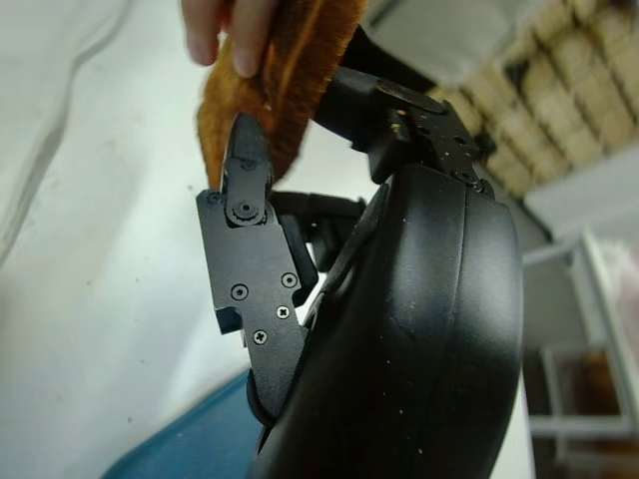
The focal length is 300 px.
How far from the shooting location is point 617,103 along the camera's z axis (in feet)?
8.307

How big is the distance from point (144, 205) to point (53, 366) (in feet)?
0.357

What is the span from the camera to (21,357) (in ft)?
0.486

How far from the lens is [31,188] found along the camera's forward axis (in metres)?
0.177

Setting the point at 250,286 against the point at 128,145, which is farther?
the point at 128,145

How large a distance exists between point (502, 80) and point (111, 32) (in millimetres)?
3359

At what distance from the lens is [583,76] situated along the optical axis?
2533mm

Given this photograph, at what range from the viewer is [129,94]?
0.238 m

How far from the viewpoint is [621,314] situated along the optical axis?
1094 millimetres

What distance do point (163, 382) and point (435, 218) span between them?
0.613 feet

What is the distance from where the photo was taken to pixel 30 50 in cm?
20.6

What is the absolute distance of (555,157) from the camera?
3136 mm

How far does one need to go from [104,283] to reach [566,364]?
117.79 inches

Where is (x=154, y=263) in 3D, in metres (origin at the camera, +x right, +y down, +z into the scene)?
(-0.104, 0.020, 0.202)

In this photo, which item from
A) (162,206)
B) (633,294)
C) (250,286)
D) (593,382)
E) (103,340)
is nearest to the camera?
(250,286)

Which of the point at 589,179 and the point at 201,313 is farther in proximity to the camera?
the point at 589,179

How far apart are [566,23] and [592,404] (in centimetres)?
295.1

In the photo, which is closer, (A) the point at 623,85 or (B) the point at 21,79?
(B) the point at 21,79

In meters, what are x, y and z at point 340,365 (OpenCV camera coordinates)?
(0.006, 0.024, 0.055)

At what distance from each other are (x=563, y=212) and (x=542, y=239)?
377 mm

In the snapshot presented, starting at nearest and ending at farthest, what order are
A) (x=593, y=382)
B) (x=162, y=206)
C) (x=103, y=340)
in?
(x=103, y=340) → (x=162, y=206) → (x=593, y=382)

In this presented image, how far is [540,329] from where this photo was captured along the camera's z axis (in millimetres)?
2405

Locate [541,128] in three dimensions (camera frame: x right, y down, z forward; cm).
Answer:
(233.8, -106.5, 297.9)
